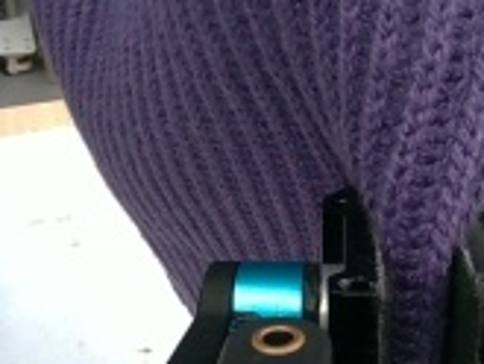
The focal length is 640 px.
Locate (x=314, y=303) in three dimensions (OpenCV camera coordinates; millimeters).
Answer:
(10, 17, 87)

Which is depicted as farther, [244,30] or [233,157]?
[233,157]

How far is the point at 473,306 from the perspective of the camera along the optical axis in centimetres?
8.3

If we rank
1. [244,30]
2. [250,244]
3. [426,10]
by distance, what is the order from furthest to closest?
[250,244] → [244,30] → [426,10]

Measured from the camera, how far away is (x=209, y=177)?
0.525 ft

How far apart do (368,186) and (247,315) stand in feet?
0.09

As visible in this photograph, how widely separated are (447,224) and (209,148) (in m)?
0.07

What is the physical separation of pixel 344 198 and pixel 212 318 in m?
0.04

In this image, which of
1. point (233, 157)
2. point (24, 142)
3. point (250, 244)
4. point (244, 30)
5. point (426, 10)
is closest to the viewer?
point (426, 10)

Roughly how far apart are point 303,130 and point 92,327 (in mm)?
365

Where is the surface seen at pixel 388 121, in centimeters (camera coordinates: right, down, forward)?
(2.1, -0.8, 8.9)

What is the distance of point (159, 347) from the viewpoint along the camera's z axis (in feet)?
1.43

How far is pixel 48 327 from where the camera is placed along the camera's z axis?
45.0 cm

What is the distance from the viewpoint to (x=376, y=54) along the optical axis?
8.6cm

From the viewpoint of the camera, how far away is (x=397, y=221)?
0.09m

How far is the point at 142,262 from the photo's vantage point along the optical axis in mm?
504

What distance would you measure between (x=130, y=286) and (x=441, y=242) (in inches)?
16.29

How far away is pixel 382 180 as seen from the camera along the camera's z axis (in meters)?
0.09

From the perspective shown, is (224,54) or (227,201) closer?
(224,54)

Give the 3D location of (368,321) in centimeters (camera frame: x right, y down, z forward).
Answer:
(1.7, 1.9, 8.4)

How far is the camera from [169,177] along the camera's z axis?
17.2 cm

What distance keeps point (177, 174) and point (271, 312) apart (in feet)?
0.28
